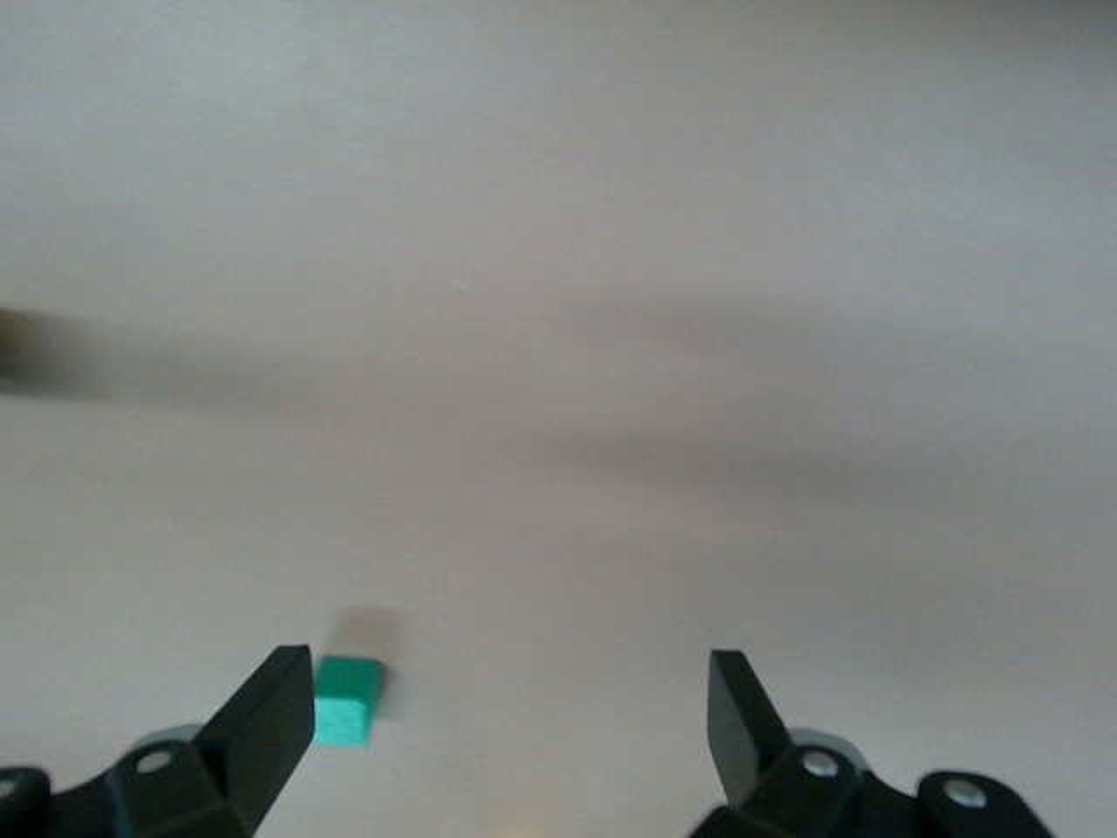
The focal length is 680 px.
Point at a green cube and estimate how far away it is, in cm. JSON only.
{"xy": [346, 700], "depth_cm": 52.4}
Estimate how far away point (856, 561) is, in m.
0.553
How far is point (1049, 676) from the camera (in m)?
0.600
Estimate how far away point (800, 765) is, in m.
0.105
